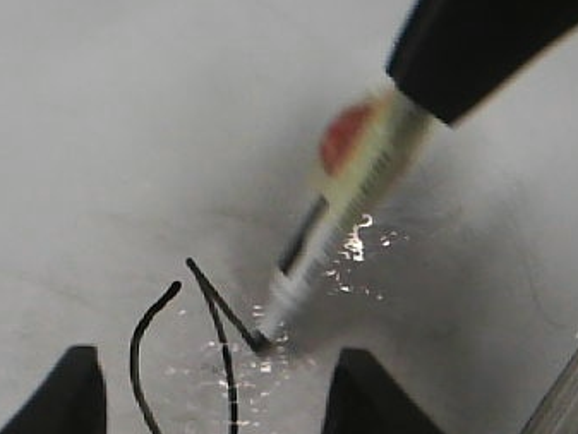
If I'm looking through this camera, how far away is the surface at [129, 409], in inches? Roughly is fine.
10

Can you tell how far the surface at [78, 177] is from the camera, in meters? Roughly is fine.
0.28

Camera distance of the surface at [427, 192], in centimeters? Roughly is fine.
37

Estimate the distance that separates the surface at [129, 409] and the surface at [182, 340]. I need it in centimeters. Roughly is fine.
3

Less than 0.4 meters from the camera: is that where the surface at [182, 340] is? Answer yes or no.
yes

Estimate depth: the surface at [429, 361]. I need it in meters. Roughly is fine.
0.33

